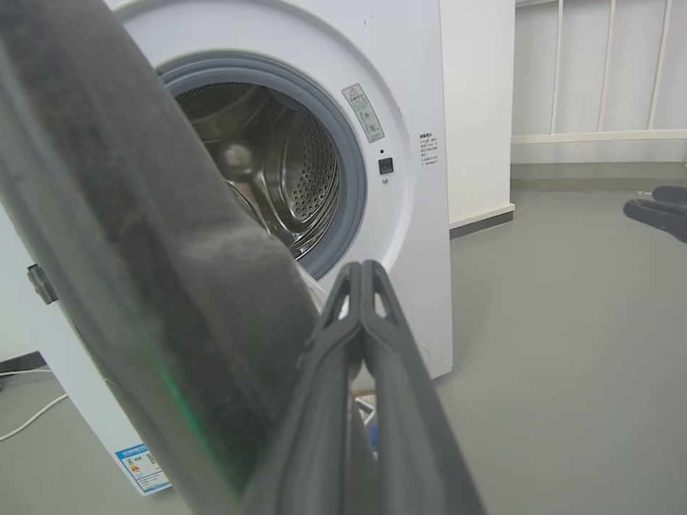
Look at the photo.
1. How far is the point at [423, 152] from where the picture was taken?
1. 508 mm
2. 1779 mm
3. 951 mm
1. 508 mm
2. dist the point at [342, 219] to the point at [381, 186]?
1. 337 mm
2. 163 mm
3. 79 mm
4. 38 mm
3. 79 mm
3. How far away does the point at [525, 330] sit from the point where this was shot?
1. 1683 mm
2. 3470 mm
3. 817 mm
3. 817 mm
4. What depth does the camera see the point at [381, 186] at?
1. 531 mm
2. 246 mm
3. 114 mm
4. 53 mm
1. 531 mm
